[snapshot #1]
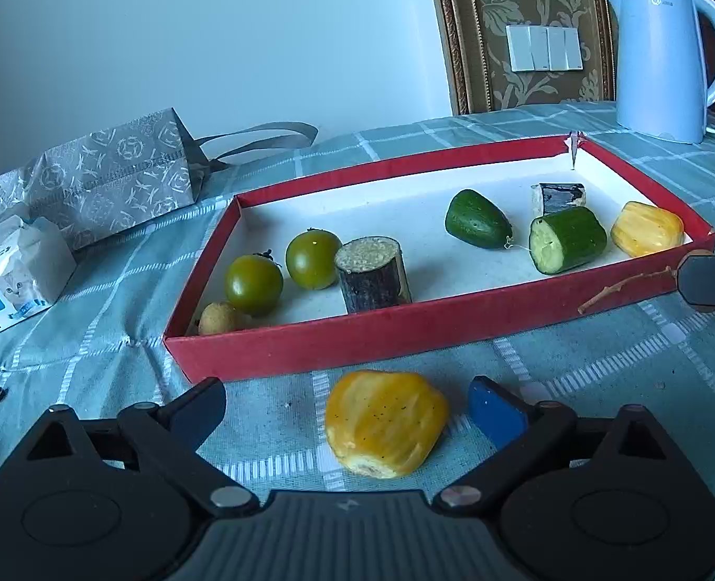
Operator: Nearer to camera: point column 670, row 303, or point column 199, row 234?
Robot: point column 670, row 303
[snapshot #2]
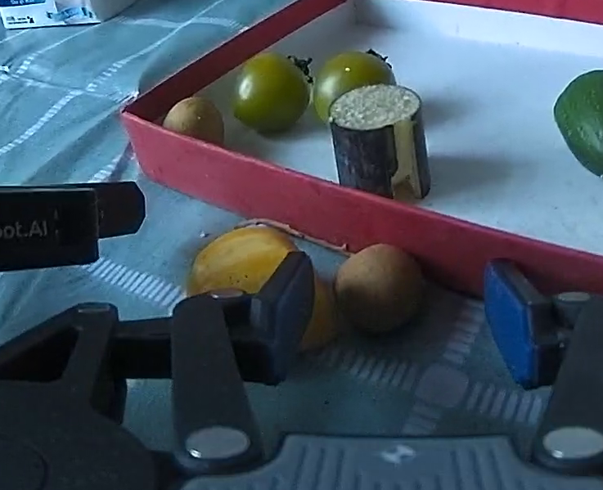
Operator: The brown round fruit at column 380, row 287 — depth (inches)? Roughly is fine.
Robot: 7 inches
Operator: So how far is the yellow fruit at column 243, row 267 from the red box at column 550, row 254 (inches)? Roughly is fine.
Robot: 3 inches
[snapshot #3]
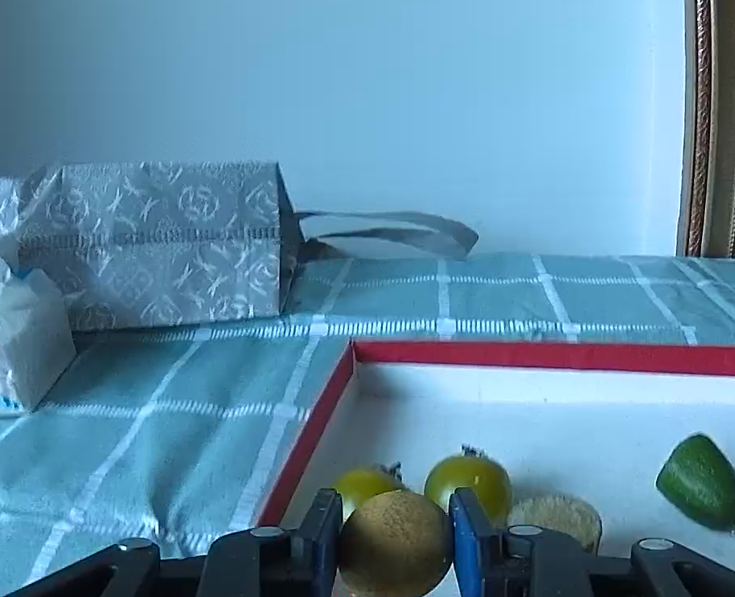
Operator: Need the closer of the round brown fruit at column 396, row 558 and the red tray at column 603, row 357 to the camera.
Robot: the round brown fruit
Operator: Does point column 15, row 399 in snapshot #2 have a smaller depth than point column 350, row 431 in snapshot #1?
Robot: yes
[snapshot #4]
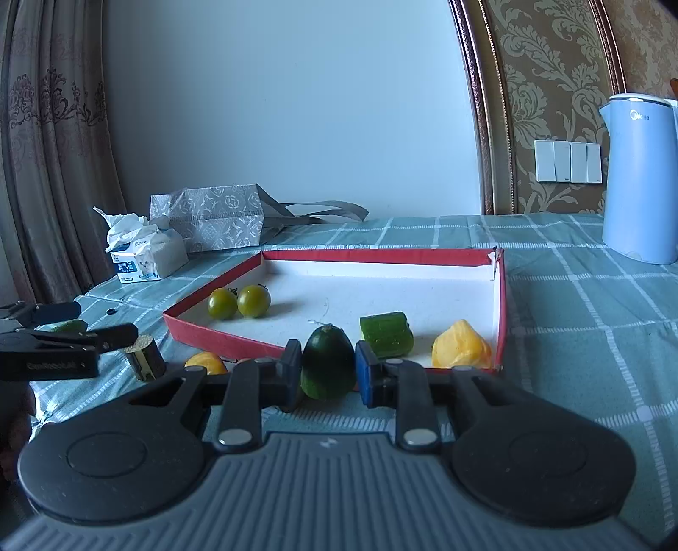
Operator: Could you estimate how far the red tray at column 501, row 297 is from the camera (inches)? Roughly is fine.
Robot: 9 inches
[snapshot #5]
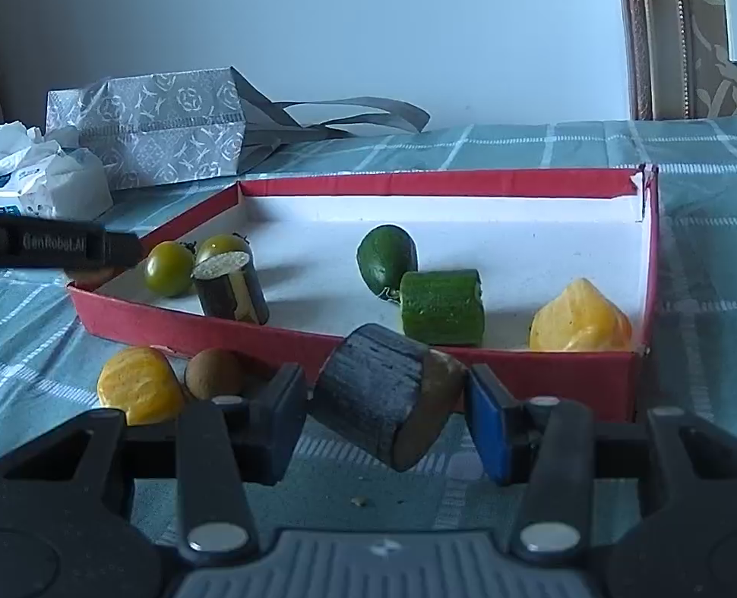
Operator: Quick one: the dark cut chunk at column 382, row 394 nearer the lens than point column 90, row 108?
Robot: yes
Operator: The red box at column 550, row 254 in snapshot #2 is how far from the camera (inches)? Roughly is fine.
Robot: 6 inches
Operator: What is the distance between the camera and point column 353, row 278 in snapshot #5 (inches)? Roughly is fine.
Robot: 13 inches
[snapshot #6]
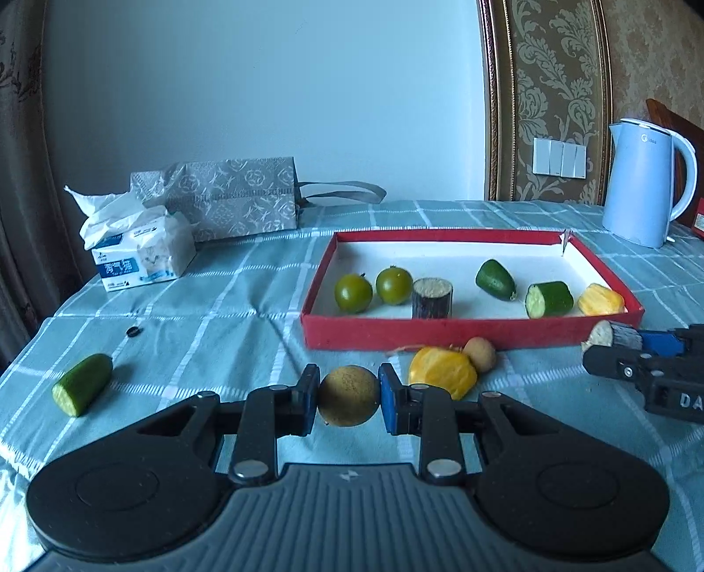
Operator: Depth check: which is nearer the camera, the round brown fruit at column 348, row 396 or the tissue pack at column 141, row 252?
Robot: the round brown fruit
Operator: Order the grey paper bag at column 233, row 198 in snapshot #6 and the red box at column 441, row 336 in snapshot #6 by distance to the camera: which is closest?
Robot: the red box
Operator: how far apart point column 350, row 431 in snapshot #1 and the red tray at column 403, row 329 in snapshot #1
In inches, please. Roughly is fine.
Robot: 2 inches
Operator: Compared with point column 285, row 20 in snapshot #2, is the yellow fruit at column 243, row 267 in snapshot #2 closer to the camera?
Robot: yes
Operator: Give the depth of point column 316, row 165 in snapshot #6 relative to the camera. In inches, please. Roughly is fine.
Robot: 29 inches
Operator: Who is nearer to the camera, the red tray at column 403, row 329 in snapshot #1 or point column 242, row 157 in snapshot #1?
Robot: the red tray at column 403, row 329 in snapshot #1
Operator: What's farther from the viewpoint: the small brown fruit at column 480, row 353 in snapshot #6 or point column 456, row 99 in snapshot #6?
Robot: point column 456, row 99 in snapshot #6
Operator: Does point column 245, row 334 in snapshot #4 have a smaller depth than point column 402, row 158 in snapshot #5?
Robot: yes
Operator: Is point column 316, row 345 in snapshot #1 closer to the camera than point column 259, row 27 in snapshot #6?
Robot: yes
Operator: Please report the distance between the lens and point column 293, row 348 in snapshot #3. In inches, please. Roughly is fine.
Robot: 16 inches
